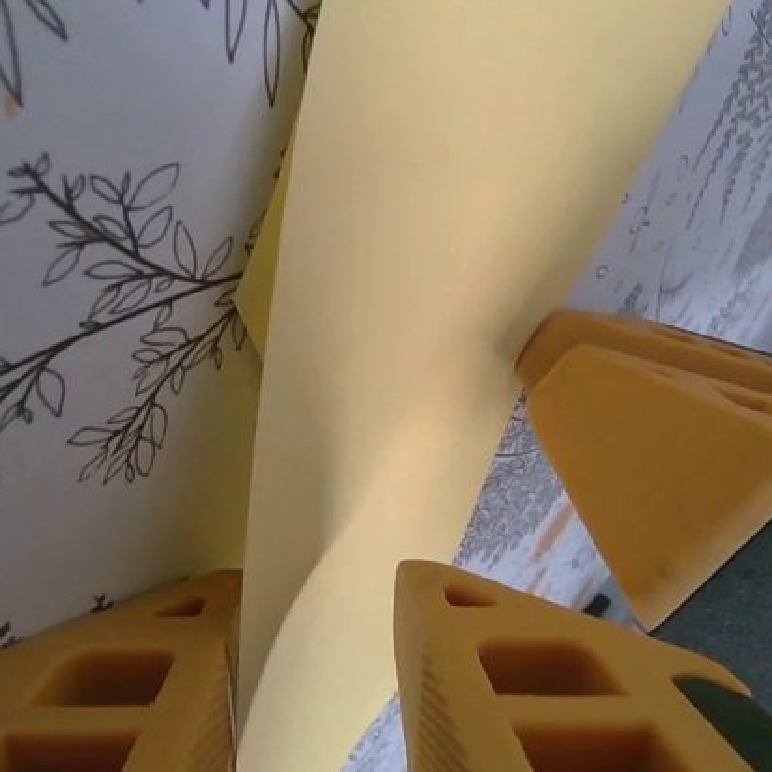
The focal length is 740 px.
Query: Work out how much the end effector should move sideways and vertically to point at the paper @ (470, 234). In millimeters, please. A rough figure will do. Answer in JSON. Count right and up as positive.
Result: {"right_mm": 20, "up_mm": 39}
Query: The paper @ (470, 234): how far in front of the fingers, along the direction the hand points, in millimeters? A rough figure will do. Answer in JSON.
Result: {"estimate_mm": 29}
